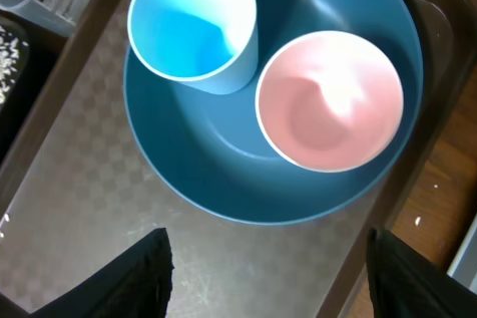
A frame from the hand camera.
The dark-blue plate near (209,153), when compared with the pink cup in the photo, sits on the left.
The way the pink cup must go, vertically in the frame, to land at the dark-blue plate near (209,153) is down.
